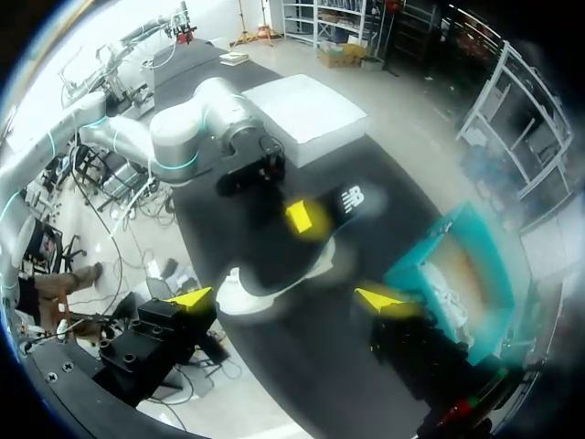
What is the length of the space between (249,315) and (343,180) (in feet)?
1.451

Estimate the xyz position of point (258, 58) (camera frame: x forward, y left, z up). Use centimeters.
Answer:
(260.6, 53.0, 303.9)

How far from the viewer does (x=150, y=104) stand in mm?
2096

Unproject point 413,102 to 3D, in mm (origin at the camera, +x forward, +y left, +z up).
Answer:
(1920, -1810, 1694)

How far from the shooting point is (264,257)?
10.04 inches

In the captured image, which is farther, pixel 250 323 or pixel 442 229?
pixel 250 323

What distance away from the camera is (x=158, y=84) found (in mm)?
1018

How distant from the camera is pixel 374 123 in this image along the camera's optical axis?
1729mm

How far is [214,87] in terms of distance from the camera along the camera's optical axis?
309mm

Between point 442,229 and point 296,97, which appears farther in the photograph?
point 296,97

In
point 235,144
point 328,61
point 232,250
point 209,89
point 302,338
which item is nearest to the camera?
point 235,144

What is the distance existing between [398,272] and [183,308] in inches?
16.10

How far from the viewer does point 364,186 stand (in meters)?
0.528

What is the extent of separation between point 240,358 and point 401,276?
1.018 metres

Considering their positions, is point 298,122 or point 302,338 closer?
point 302,338

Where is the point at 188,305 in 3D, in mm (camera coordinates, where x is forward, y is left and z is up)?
(79, 47, -41)

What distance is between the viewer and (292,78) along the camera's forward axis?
625mm

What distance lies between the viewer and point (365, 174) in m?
0.544

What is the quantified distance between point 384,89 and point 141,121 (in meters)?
3.647

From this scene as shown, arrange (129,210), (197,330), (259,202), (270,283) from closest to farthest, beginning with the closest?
(197,330) → (270,283) → (259,202) → (129,210)

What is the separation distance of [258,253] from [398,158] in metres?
1.807

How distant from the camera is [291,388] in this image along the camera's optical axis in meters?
0.338

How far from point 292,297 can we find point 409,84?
3658 millimetres
